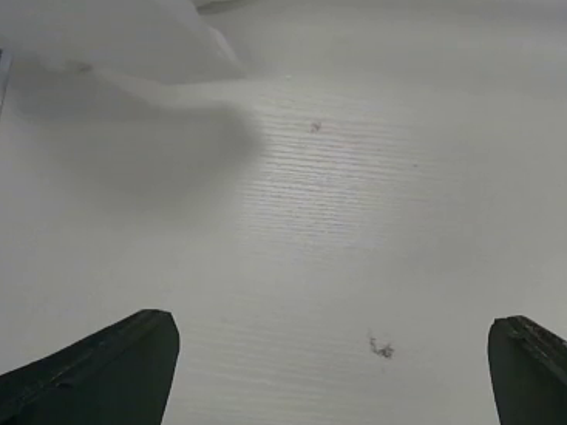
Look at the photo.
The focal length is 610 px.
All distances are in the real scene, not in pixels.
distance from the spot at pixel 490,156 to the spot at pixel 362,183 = 92 mm
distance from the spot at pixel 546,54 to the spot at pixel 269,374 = 299 mm
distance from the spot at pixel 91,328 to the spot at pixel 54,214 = 83 mm
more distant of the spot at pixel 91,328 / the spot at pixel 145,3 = the spot at pixel 91,328
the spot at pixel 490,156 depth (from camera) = 412 mm
